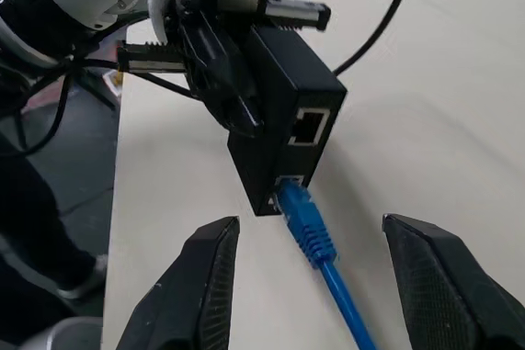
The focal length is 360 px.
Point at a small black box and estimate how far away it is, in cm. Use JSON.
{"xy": [302, 94], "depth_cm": 10.9}
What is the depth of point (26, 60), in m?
0.238
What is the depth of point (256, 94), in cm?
12.7
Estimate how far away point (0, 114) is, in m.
0.267
